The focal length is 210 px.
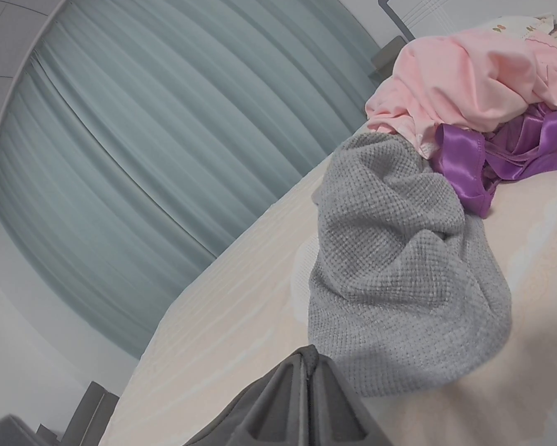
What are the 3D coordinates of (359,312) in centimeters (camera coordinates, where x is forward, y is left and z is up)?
(11.7, -4.9, -5.4)

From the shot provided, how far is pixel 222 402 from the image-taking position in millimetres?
198

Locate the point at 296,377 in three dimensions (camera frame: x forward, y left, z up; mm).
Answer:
(66, -5, -56)

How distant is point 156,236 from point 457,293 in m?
1.636

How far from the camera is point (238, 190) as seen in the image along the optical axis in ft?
4.287

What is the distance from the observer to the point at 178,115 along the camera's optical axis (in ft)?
3.872

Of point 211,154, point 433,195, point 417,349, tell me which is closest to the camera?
point 417,349

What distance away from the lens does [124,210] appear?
1.367 meters

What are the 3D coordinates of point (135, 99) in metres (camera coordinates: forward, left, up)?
(1.135, 0.907, 0.783)

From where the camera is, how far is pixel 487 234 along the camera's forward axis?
0.122 m

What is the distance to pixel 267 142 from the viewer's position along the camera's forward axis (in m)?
1.233

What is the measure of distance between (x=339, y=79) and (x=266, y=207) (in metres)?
0.929

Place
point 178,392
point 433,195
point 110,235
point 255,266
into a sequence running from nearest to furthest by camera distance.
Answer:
1. point 433,195
2. point 178,392
3. point 255,266
4. point 110,235

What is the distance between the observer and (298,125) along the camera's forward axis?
1.210m

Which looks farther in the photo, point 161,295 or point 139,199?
point 161,295

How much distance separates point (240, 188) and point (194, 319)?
2.875 feet

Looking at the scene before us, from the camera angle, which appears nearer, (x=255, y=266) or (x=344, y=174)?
(x=344, y=174)

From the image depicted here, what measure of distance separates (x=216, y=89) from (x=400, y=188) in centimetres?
134.7

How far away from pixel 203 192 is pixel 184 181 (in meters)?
0.146

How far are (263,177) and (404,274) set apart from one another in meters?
1.232

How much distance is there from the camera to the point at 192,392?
10.30 inches

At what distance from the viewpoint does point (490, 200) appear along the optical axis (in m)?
0.137
